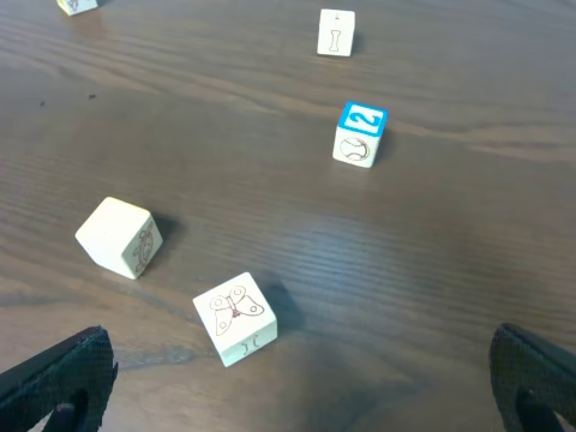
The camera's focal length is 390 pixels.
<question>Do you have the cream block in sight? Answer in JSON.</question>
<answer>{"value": true}</answer>
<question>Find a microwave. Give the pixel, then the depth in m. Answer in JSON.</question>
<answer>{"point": null, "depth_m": null}</answer>
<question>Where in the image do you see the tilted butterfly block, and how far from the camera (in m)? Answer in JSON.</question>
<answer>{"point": [235, 317], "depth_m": 0.182}</answer>
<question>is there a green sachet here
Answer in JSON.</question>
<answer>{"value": false}</answer>
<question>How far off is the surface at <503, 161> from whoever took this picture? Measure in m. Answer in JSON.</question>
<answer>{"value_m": 0.281}</answer>
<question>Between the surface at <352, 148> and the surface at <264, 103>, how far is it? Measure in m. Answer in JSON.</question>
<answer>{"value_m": 0.092}</answer>
